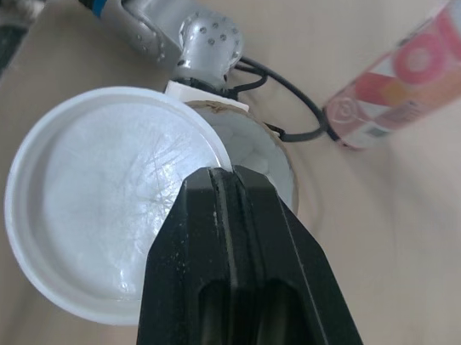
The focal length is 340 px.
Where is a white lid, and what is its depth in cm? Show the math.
Location: (102, 166)
Endpoints: (42, 293), (164, 95)
Apparent size = √((164 − 42)² + (293 − 95)²) = 233 px
Actual size ≈ 6.7 cm
Depth = focal length × actual size / apparent size = 340 × 6.7 / 233 = 9.8 cm
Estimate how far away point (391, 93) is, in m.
0.27
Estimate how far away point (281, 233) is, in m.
0.06
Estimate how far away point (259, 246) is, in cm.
6.0
